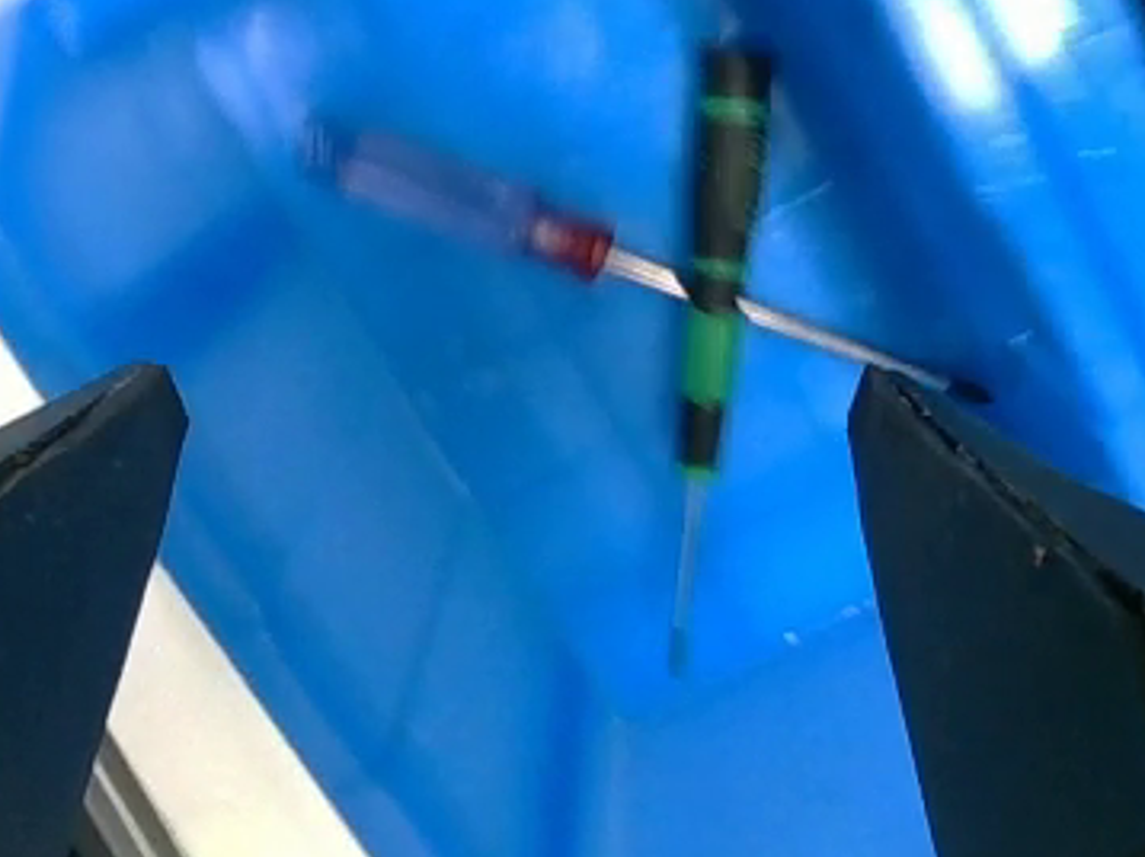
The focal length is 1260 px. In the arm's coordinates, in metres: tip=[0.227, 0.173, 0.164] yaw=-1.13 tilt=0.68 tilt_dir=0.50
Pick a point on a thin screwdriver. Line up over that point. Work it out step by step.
Thin screwdriver: pixel (379, 171)
Where the gripper would land: (571, 193)
Offset right in the picture ≈ -0.043 m
Offset up in the picture ≈ 0.007 m
Picture right, in the arm's axes = (cos(yaw), sin(yaw)) = (cos(-1.13), sin(-1.13)) = (0.427, -0.904)
Picture up, in the arm's axes = (-sin(yaw), cos(yaw)) = (0.904, 0.427)
Move = offset right * picture right + offset up * picture up = -0.043 * (0.427, -0.904) + 0.007 * (0.904, 0.427) = (-0.012, 0.042) m
New position = tip + move = (0.227, 0.173) + (-0.012, 0.042) = (0.215, 0.215) m
Distance to move = sqrt((-0.012)^2 + 0.042^2) = 0.044 m
Lined up to begin with (within 0.02 m)? 0.044 >= 0.02, so no
